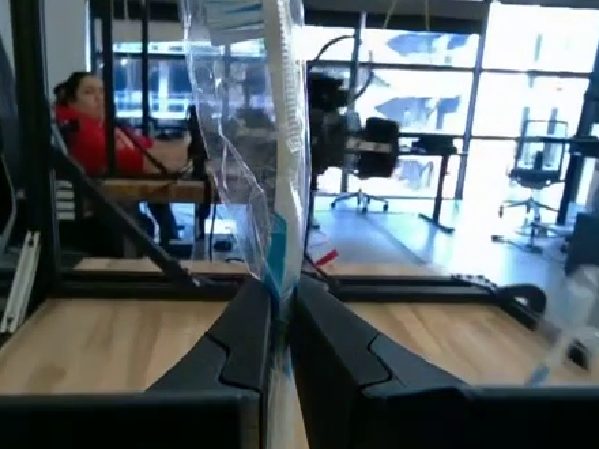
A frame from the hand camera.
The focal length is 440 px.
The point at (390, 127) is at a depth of fifty centimetres.
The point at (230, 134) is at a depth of eleven centimetres.
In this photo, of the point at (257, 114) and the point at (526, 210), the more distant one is the point at (526, 210).
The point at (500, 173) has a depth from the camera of four hundred eighty-eight centimetres.
